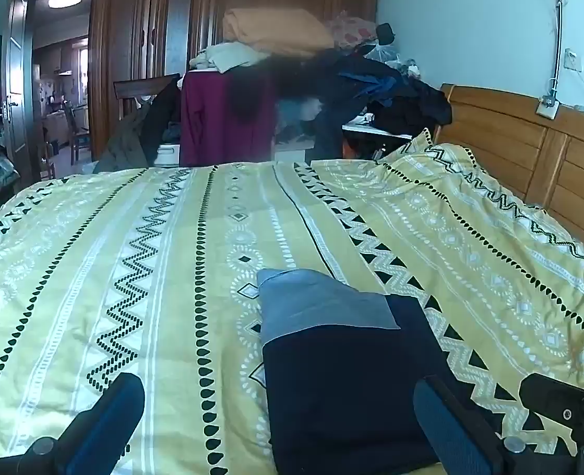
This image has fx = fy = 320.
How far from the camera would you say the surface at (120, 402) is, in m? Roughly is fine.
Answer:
The depth is 0.08 metres.
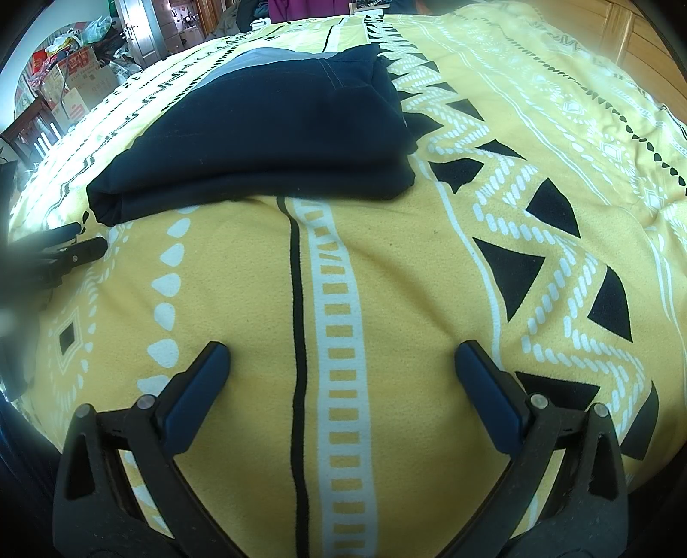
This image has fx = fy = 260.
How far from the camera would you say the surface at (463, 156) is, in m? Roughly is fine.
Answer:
The depth is 0.15 metres.
